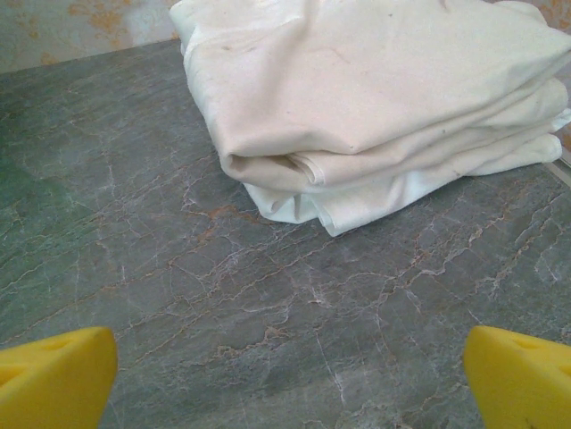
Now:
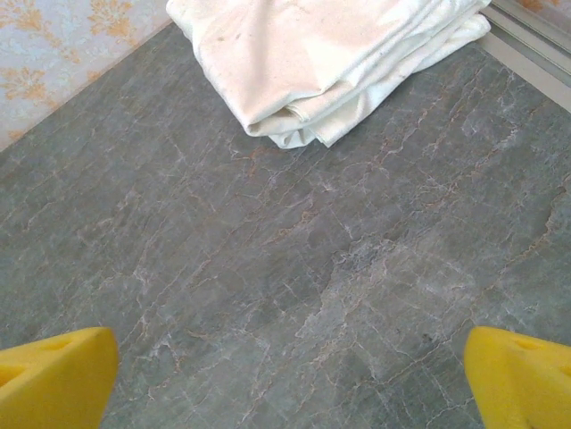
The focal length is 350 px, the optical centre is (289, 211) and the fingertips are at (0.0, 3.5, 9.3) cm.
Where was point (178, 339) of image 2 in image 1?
out of view
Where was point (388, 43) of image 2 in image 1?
[456, 121]
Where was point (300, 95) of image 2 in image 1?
[321, 144]
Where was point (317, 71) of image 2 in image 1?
[351, 124]
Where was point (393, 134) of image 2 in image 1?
[432, 247]
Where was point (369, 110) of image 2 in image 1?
[404, 202]
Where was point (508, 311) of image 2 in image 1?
out of view
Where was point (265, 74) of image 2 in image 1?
[274, 104]
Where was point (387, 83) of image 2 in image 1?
[435, 175]
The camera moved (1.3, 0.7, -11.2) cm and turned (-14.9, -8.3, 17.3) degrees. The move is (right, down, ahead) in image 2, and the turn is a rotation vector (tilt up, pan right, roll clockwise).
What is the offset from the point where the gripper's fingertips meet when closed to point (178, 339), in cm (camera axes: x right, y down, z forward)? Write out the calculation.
In image 1: out of view, so can't triangulate
Depth by eye ≈ 28.0 cm
Right of the camera = (x − centre x) × depth / focal length = (178 − 289) × 28.0 / 350 = -8.9 cm
Down from the camera = (y − centre y) × depth / focal length = (339 − 211) × 28.0 / 350 = 10.2 cm
From the fingertips = (right, down, depth) − fingertips = (-8.9, 10.2, 28.0) − (0.0, 3.5, 9.3) = (-8.9, 6.7, 18.7) cm
If I closed now, would that point be between the fingertips? no
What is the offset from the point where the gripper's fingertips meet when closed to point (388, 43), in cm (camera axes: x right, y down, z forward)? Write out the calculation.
In image 1: (456, 121)
Lens distortion: small
Corrected for the turn = (456, 121) rotated by (14.9, 8.3, -17.3) degrees = (493, -66)
Parallax in y = -66 − 43 = -109 px
Pixels from centre = -66 − 211 = -277 px
Depth = (focal length × move down − pixels from centre × move ahead) / parallax = (350 × 0.7 − (-277) × (-11.2)) / (-109) = (245 − 3102.4) / (-109) = -2857.4 / (-109) = 26.2 cm
Right of the camera ≈ 7.5 cm
Down from the camera ≈ -12.7 cm
From the fingertips = (right, down, depth) − fingertips = (7.5, -12.7, 26.2) − (0.0, 3.5, 9.3) = (7.5, -16.2, 16.9) cm
If I closed now, would that point be between the fingertips? no
